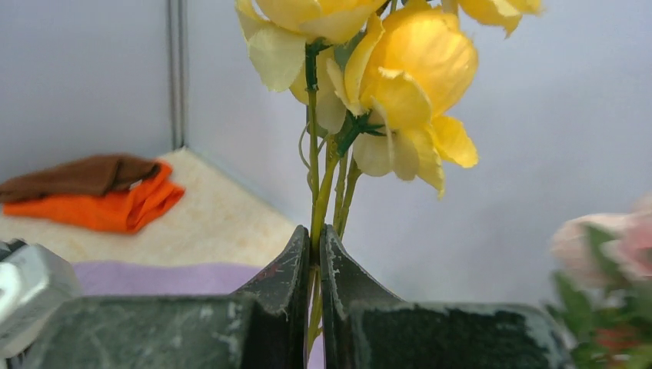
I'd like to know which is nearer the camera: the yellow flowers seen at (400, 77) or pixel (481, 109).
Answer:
yellow flowers seen at (400, 77)
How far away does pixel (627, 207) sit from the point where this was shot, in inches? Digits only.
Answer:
16.1
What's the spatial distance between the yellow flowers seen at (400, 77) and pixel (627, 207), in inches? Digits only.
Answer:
18.8
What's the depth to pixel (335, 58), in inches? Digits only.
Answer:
3.9
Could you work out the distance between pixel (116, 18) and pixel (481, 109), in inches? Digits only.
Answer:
26.0
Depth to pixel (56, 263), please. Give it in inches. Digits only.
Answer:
7.3
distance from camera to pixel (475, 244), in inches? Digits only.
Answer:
21.0
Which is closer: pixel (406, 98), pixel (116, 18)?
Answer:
pixel (406, 98)
